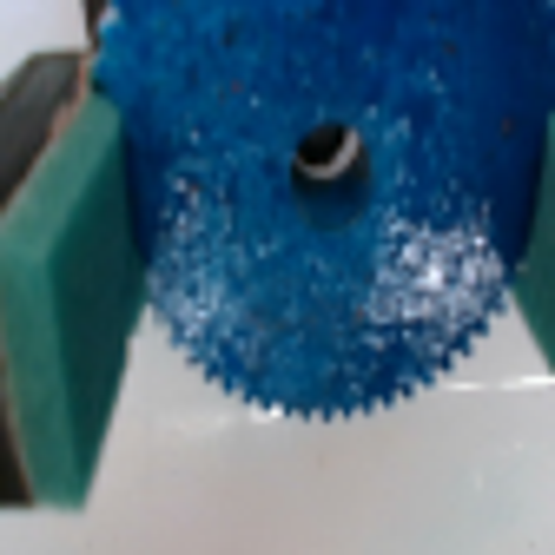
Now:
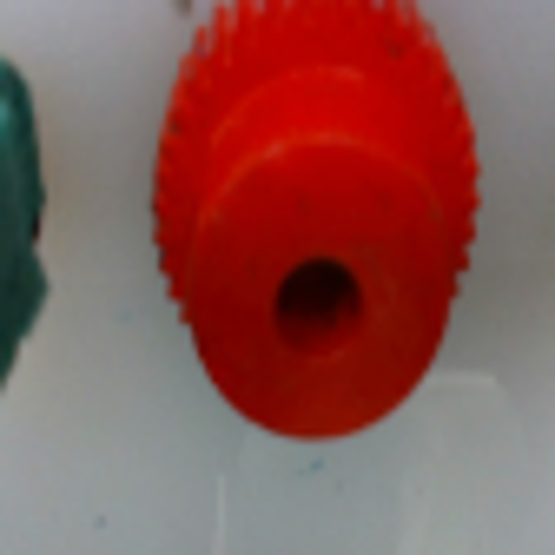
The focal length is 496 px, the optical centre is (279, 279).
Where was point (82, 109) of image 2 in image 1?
out of view
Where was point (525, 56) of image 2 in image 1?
out of view
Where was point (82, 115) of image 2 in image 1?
out of view
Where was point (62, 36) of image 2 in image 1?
out of view
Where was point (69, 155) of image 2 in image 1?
out of view
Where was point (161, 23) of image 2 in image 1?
out of view
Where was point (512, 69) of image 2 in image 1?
out of view
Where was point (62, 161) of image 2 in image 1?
out of view
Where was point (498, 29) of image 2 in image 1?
out of view
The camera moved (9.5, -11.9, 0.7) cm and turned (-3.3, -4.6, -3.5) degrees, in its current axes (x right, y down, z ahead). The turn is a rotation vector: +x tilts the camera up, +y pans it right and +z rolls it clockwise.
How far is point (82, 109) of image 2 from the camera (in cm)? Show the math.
Match in image 1: out of view, so can't triangulate
Depth ≈ 21.1 cm
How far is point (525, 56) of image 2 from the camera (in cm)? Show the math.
Match in image 1: out of view, so can't triangulate
Depth ≈ 19.6 cm
